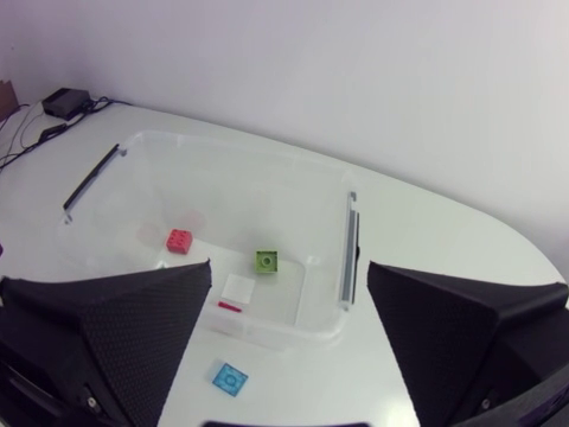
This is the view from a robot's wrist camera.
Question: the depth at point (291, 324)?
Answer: It's about 34.1 cm away.

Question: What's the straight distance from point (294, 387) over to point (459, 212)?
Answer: Best guess: 48.1 cm.

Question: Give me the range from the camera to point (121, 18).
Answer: Looks like 48.0 cm.

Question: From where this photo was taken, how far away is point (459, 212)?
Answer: Its depth is about 50.4 cm.

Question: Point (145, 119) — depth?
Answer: Its depth is about 64.4 cm.

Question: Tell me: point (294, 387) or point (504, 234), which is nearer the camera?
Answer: Point (294, 387) is closer to the camera.

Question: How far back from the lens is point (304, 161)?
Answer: Point (304, 161) sits about 28.7 cm away.

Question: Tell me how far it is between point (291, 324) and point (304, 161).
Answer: The distance is about 21.2 cm.

